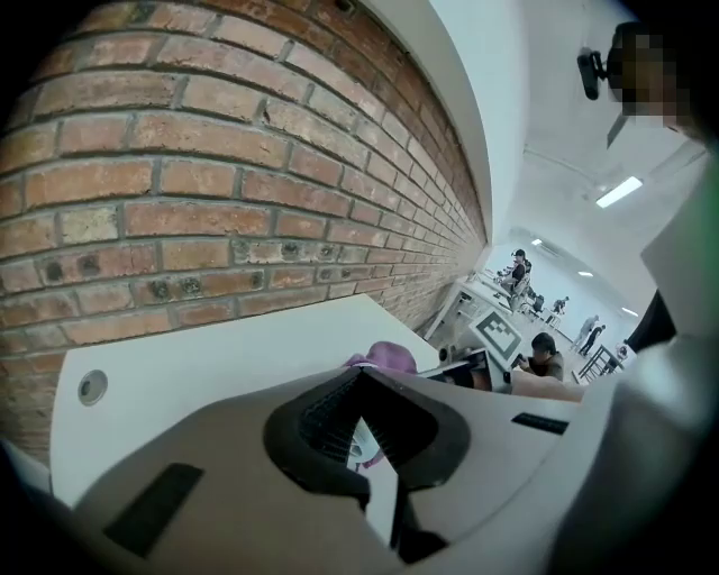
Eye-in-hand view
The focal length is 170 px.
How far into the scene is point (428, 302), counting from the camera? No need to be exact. 156 cm
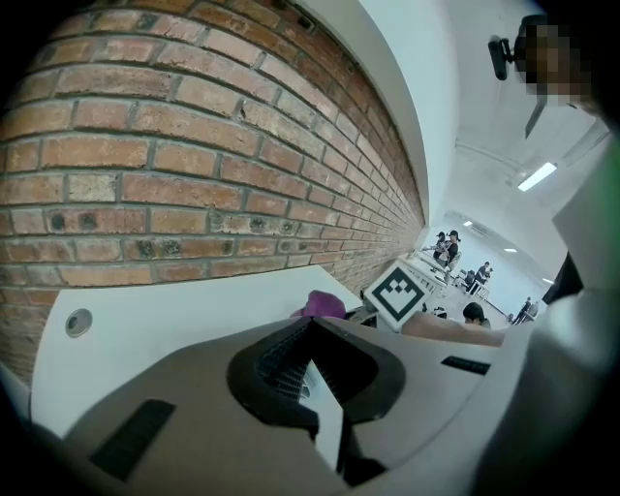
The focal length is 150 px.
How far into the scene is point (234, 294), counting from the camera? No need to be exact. 33 cm
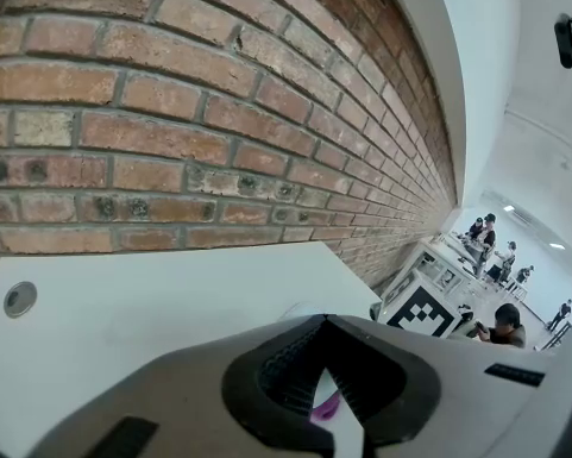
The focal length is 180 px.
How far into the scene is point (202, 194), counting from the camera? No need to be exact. 32 cm
